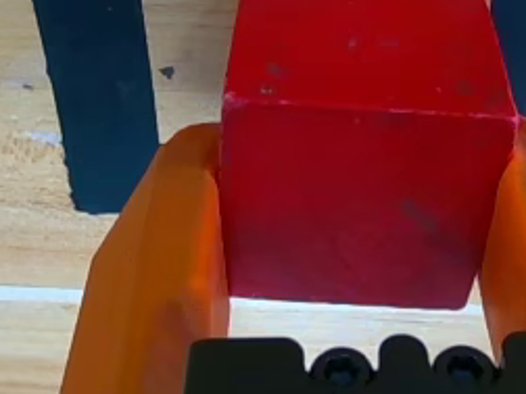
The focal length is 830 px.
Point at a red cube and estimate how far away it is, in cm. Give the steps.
Pixel: (370, 115)
Edge pixels: (222, 127), (511, 147)
Size in the image = sqrt((511 - 222)^2 + (147 - 127)^2) = 290 px
Physical size: about 4.1 cm
Distance from the camera = focal length * physical size / size in the image = 830 * 4.1 / 290 = 11.7 cm
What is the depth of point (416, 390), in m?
0.077
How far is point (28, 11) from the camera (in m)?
0.150
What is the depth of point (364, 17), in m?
0.129
